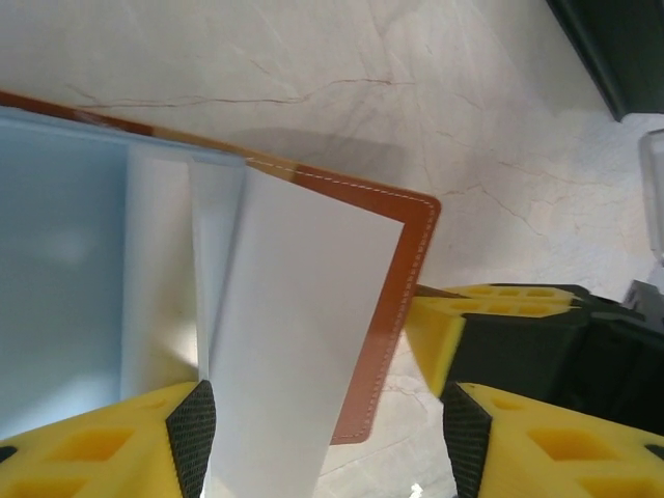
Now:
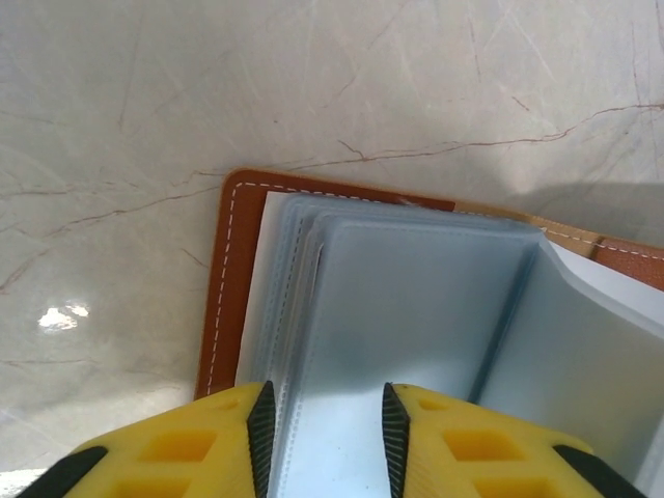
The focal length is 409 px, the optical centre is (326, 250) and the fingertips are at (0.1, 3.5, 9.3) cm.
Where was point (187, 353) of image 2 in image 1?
out of view
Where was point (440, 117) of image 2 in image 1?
[178, 71]
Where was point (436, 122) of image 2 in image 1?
[174, 76]
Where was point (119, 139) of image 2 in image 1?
out of view
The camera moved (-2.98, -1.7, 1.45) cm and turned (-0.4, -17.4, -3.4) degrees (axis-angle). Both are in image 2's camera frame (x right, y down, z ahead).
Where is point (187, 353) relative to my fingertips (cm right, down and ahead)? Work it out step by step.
Same point in image 1: out of view, so can't triangulate
Depth ≈ 9.8 cm
Right of the camera = (x - centre x) * depth / focal length = (187 - 326) * 9.8 / 409 = -3.3 cm
Down from the camera = (y - centre y) * depth / focal length = (353 - 250) * 9.8 / 409 = 2.5 cm
Offset = (right, down, depth) - fingertips = (-3.3, 2.5, 9.8) - (0.1, 3.5, 9.3) = (-3.4, -1.0, 0.5) cm
If I closed now, would that point be between the fingertips? maybe
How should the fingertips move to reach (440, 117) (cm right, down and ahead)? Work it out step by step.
Same point in image 1: (178, 71)
Lens distortion: small
Corrected for the turn = (178, 71) rotated by (0.4, 17.4, 3.4) degrees = (318, 73)
Shift in x = 318 - 440 = -122 px
Pixels from centre = 318 - 326 = -8 px
Depth = (focal length * move right - pixels from centre * move ahead) / shift = (409 * (-2.98) - (-8) * 1.45) / (-122) = (-1218.82 - (-11.6)) / (-122) = -1207.22 / (-122) = 9.9 cm
Right of the camera = (x - centre x) * depth / focal length = (440 - 326) * 9.9 / 409 = 2.8 cm
Down from the camera = (y - centre y) * depth / focal length = (117 - 250) * 9.9 / 409 = -3.2 cm
Offset = (right, down, depth) - fingertips = (2.8, -3.2, 9.9) - (0.1, 3.5, 9.3) = (2.7, -6.7, 0.6) cm
If I closed now, would that point be between the fingertips? no
